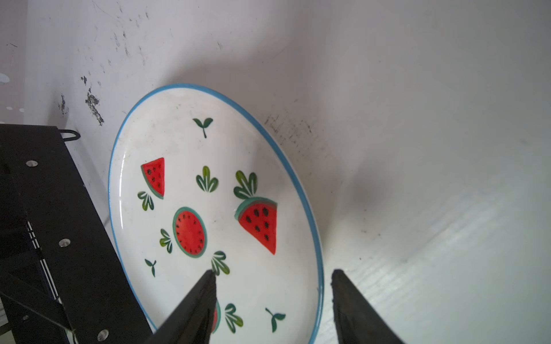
Now determine: the surface at (127, 282) or the surface at (449, 54), which is farther from the camera?
A) the surface at (449, 54)
B) the surface at (127, 282)
B) the surface at (127, 282)
What depth would a depth sensor at the camera report for the surface at (450, 329)?
A) 6.7 centimeters
B) 10.4 centimeters
B) 10.4 centimeters
How far does the surface at (109, 31) lie from the point of view of this shot?
A) 11.3 centimeters
B) 20.7 centimeters
B) 20.7 centimeters
What distance is the surface at (122, 225) from the camera at?
A) 76.1 centimeters
B) 39.1 centimeters
C) 10.4 centimeters
D) 20.1 centimeters
D) 20.1 centimeters
How far away does the surface at (195, 192) sit from the point where this was shot?
A) 24.0 centimeters
B) 11.3 centimeters
C) 16.5 centimeters
D) 35.0 centimeters
C) 16.5 centimeters
depth from camera for the surface at (360, 16)
A) 10.3 centimeters
B) 5.8 centimeters
C) 18.5 centimeters
A) 10.3 centimeters
